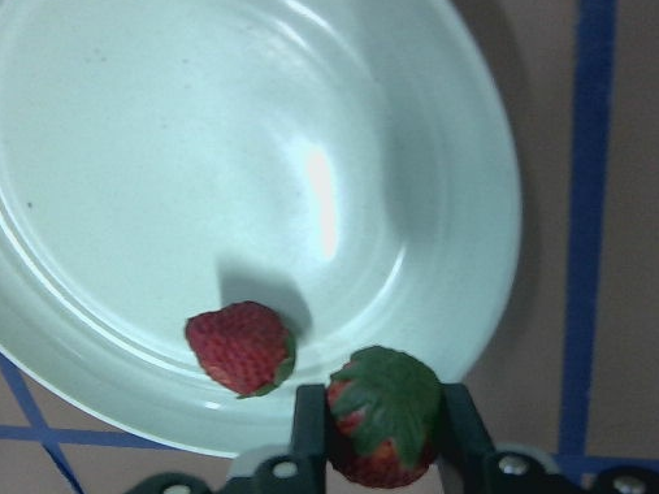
the strawberry at (242, 343) depth (from camera) = 205 mm
grip width for the strawberry at (242, 343) = 32 mm
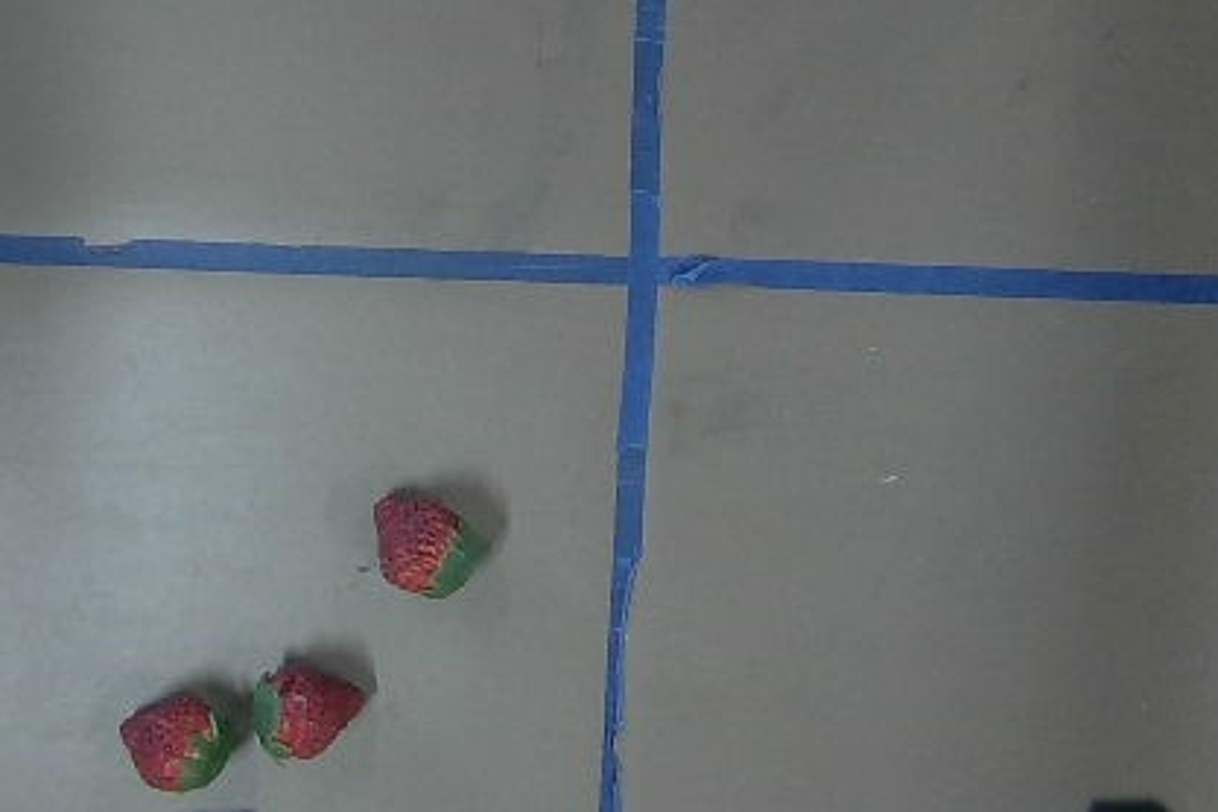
the strawberry at (179, 740) depth (from camera) = 462 mm
